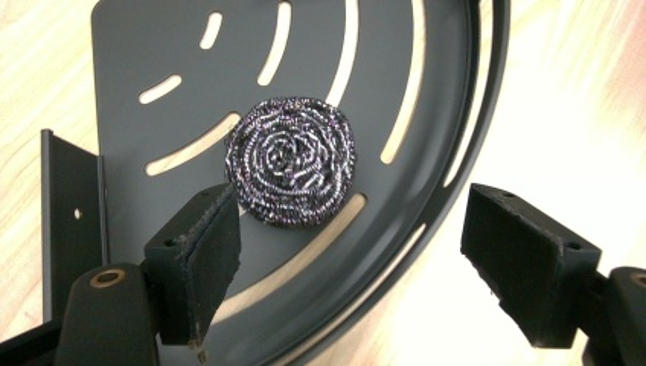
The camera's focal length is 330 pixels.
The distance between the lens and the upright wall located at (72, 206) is 14.6 cm.
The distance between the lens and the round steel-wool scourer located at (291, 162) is 13.3 cm.
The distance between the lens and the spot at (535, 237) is 7.2 cm.
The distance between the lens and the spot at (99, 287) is 6.1 cm.
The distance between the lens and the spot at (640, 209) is 17.8 cm.
